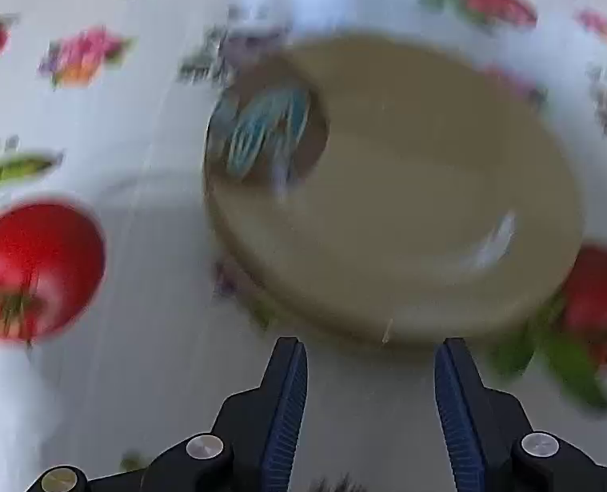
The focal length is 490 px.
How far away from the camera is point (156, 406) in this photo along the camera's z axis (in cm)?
15.4

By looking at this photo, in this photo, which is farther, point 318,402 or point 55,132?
point 55,132

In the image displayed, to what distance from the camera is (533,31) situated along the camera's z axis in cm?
30.7

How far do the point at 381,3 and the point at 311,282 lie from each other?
0.774 ft

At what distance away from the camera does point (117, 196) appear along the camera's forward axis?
198 millimetres

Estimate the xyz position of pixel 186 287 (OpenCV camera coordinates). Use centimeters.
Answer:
(-4.4, 1.6, 17.9)

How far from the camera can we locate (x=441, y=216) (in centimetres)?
17.7

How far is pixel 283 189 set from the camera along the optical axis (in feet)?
0.561

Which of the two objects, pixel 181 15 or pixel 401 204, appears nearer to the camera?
pixel 401 204

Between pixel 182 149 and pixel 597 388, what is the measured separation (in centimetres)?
20.5

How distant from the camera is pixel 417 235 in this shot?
0.562 feet

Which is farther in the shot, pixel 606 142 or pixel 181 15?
pixel 181 15

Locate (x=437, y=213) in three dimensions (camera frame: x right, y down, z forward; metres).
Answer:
(0.050, -0.012, 0.178)

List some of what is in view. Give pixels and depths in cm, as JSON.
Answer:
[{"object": "tabletop", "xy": [146, 140], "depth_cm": 21.6}]

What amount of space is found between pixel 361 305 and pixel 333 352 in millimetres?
32

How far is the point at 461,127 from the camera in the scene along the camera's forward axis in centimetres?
20.3

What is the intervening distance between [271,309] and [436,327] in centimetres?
6.2

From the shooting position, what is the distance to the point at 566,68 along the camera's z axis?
0.284 m
